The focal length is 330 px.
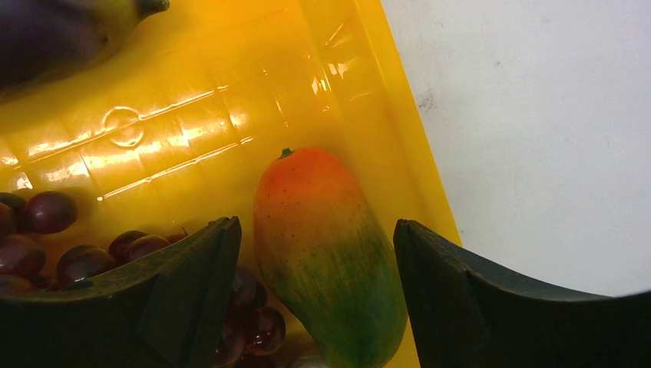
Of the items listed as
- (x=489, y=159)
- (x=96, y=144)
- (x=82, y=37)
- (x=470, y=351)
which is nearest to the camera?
(x=470, y=351)

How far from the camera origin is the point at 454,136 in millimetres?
210

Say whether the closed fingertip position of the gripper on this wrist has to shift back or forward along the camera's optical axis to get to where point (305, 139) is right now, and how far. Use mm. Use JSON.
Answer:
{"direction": "forward", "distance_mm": 39}

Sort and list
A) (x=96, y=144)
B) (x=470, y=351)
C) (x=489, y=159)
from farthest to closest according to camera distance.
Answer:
(x=489, y=159)
(x=96, y=144)
(x=470, y=351)

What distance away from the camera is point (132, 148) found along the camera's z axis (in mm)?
171

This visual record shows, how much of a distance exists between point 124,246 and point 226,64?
0.104 m

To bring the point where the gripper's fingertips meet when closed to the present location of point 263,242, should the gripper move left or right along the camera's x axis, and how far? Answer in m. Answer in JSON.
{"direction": "left", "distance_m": 0.023}

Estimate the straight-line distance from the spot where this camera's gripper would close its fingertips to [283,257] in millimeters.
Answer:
20

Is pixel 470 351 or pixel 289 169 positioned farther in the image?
pixel 289 169

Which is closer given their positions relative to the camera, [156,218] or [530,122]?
[156,218]

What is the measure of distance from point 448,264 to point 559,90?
0.658 feet

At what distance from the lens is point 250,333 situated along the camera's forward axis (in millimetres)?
149

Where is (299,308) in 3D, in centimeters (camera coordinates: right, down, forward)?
(-1.1, 5.7, 15.0)

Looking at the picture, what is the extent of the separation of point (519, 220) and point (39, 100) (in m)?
0.288

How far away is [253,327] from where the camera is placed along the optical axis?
0.491 ft

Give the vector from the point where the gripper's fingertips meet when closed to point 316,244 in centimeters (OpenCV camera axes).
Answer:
(0.0, 0.7, -0.9)

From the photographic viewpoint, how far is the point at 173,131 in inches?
6.85

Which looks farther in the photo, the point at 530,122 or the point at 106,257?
the point at 530,122

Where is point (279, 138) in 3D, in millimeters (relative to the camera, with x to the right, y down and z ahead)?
(-24, -25, 185)

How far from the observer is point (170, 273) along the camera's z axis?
0.083 meters

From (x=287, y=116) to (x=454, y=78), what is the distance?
10.7 cm

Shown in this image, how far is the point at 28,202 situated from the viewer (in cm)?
14.7

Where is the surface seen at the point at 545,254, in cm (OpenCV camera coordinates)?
(15.8, 5.0, 23.4)

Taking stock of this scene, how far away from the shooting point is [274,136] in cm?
18.5

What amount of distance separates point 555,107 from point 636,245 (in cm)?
13.2

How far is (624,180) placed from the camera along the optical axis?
0.242 metres

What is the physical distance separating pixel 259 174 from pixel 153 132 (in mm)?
59
